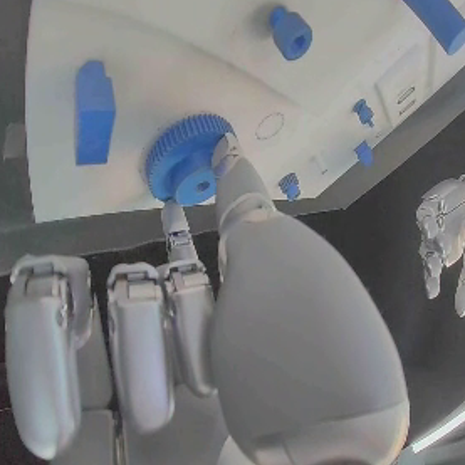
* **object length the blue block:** 3.1 cm.
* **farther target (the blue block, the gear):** The gear.
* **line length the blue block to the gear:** 6.2 cm.
